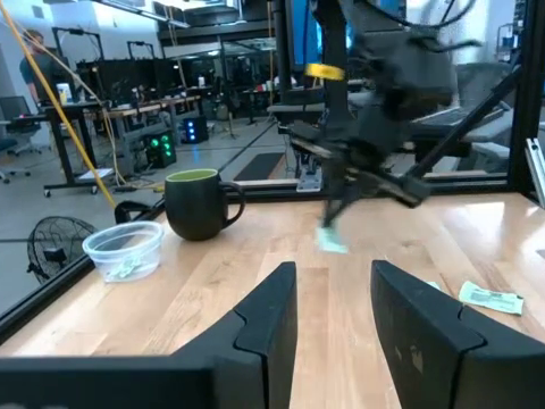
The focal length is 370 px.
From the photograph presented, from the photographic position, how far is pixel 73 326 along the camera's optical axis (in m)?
0.43

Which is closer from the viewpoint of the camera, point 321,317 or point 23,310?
point 321,317

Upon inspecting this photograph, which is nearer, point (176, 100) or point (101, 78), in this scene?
point (101, 78)

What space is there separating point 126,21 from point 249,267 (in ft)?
17.79

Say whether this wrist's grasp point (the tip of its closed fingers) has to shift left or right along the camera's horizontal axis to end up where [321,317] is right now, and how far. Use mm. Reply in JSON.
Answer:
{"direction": "right", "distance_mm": 36}

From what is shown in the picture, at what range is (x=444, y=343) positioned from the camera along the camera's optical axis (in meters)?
0.06

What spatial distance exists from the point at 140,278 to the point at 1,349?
164 millimetres

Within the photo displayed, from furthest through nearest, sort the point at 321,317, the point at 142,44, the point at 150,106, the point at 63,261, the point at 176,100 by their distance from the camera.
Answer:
the point at 142,44
the point at 176,100
the point at 150,106
the point at 63,261
the point at 321,317

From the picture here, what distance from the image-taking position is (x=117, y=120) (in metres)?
3.87

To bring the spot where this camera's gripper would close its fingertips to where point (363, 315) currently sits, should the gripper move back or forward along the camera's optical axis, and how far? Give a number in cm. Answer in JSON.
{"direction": "forward", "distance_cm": 27.9}

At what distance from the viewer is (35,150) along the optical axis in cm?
518.5

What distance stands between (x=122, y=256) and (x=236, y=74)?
5022 mm

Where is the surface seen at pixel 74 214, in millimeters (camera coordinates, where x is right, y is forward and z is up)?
(-1766, 3398, -87)

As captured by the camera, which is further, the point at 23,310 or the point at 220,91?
the point at 220,91

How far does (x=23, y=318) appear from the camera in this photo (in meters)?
0.44

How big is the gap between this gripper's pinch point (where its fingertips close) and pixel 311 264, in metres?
0.41

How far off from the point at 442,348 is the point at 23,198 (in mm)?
4815

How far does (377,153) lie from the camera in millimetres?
404

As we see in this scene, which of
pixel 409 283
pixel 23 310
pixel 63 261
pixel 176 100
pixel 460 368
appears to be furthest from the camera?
pixel 176 100

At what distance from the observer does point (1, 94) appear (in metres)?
5.25

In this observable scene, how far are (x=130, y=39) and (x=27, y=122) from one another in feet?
5.80

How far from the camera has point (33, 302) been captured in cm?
46.0

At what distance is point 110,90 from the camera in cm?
369.6

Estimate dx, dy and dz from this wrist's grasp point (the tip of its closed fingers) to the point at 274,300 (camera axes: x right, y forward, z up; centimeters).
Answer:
(-1.7, -3.0, 0.0)

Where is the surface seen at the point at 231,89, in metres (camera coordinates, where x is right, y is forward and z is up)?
(-0.570, 5.212, 1.615)

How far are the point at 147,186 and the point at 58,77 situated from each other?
4.390 ft

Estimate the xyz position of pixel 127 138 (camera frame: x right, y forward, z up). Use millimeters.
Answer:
(-1521, 3992, 702)
